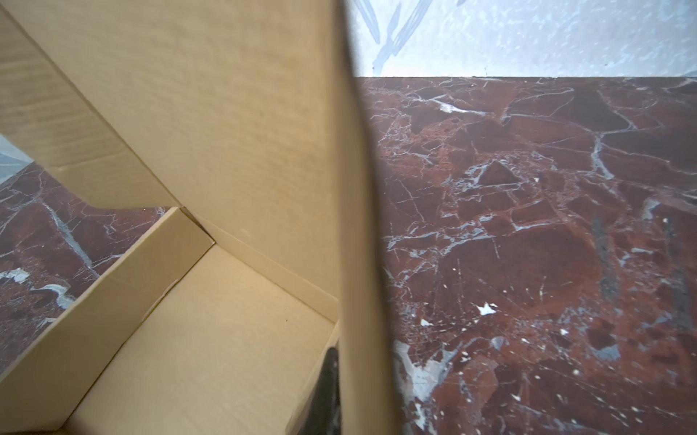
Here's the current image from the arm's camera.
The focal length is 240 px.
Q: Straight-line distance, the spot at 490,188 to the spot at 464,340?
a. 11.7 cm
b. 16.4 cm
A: b.
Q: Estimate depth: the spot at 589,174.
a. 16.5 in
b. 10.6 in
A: b.
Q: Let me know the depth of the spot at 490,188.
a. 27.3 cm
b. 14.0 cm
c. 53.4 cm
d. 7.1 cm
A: a.
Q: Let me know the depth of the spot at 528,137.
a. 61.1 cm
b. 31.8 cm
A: b.
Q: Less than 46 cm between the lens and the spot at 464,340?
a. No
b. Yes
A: b.
